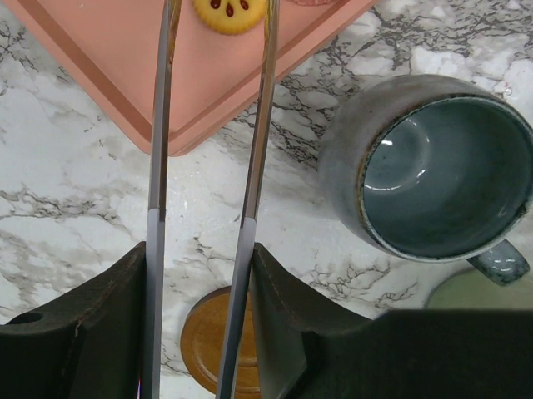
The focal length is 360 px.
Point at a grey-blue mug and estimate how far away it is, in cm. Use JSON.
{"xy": [431, 160], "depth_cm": 23.2}
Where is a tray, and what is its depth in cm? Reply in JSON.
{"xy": [98, 33], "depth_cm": 22.3}
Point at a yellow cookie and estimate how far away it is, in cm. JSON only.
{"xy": [231, 17], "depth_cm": 20.2}
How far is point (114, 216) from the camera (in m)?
0.28
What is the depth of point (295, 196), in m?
0.26
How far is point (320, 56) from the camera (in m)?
0.23
